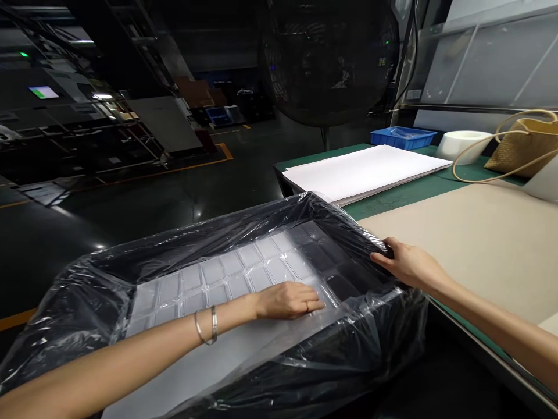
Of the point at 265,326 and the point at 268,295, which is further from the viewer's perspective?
the point at 265,326

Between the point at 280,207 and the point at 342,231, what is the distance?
7.33 inches

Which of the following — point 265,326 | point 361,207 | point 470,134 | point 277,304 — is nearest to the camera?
point 277,304

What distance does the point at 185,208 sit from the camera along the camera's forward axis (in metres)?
2.172

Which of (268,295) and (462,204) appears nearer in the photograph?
(268,295)

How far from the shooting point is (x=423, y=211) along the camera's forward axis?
392 millimetres

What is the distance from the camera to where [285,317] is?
295mm

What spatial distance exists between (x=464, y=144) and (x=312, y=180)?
0.553 m

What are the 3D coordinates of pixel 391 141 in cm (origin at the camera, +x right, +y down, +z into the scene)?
(51.3, -41.5, 77.0)

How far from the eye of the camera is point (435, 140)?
736 mm

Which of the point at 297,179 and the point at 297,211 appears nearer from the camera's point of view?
the point at 297,211

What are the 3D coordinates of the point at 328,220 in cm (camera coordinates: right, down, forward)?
(12.0, 3.5, 43.0)

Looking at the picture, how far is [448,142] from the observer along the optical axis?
56.2 centimetres

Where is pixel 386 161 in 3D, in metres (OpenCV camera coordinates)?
(0.376, -0.224, 0.595)

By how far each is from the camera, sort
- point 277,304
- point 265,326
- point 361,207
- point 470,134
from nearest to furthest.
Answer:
point 277,304 → point 265,326 → point 361,207 → point 470,134

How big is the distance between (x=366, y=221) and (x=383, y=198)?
0.461ft

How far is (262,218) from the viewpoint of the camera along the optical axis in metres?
0.494

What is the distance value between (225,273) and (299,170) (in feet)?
1.557

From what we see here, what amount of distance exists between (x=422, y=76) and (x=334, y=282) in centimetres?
108.4

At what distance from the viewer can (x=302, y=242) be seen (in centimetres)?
51.2

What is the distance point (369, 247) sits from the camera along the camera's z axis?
321 mm

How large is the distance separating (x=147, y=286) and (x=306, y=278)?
393mm

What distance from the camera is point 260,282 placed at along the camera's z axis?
43.6cm
